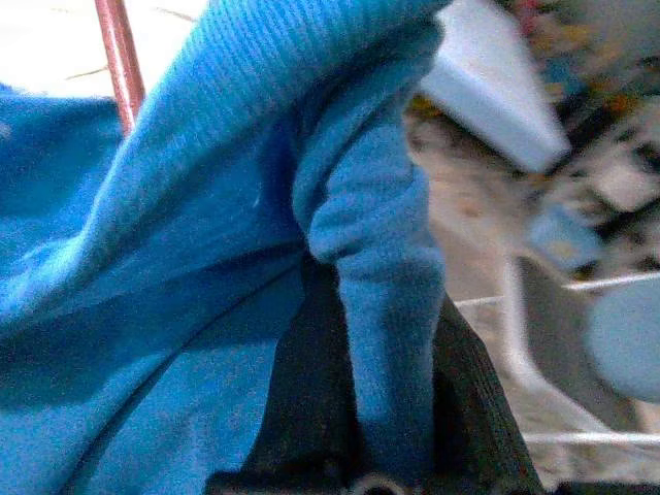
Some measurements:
How far does the camera sit from the shirt at (375,310) (inches)? Return JSON.
=> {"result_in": 2.3}
Estimate how far from the lens the spot at pixel (330,304) is. I need it in inches. Return JSON.
=> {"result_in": 2.8}
Could you work out the distance between the spot at pixel (92,236) and the spot at pixel (311,201) (inches)? Return JSON.
=> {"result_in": 1.4}
Please give distance of the shirt at (375,310) from the spot at pixel (330,304). I need it in inches. Return JSON.
=> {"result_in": 0.6}
what depth is the spot at pixel (449,399) at
I need it in inches. Return JSON.
=> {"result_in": 2.4}
More than 1 inch between the camera and the spot at pixel (140,159)? Return JSON.
=> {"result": true}
Tell me the distance from the viewpoint to the spot at pixel (245,86). I need it in inches. Return JSON.
=> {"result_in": 2.2}
